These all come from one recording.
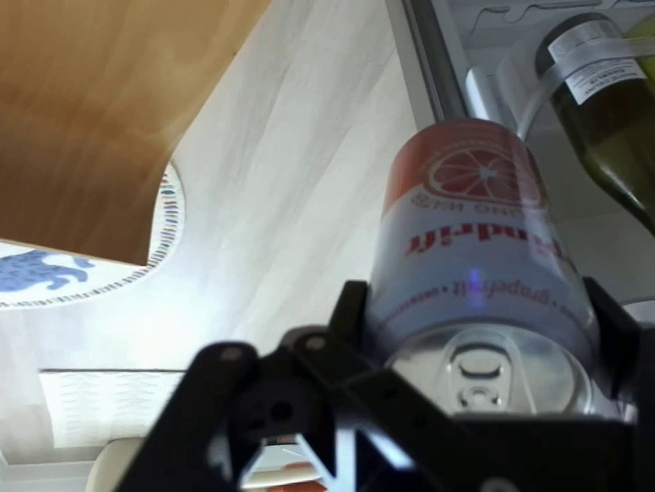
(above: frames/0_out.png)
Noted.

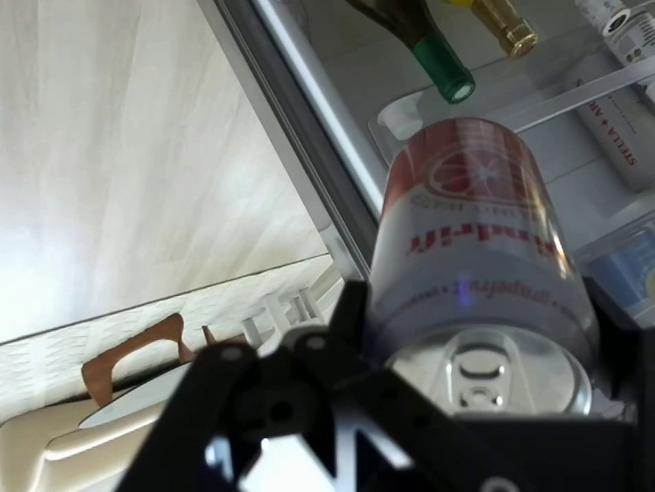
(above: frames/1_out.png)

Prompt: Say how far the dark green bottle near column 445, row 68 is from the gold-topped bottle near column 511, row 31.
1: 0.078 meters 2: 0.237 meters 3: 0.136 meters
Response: 1

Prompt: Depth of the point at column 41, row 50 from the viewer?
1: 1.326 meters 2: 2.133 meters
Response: 1

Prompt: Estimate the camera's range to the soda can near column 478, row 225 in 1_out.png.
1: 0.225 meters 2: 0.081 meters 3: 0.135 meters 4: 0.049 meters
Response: 3

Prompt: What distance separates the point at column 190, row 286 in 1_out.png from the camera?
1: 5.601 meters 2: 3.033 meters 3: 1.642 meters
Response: 2

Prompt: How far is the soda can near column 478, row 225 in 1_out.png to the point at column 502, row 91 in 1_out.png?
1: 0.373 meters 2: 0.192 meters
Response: 1

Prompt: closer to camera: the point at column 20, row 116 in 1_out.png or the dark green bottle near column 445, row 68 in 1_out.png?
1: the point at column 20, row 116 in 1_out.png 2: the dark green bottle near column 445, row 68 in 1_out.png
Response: 2

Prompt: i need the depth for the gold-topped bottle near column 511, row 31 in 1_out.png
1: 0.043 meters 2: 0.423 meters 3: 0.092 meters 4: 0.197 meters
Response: 2

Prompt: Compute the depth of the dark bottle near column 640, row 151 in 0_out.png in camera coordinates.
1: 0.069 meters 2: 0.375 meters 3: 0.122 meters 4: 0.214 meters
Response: 2

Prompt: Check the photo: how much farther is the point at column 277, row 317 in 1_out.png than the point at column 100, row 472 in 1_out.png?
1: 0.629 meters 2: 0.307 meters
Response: 1

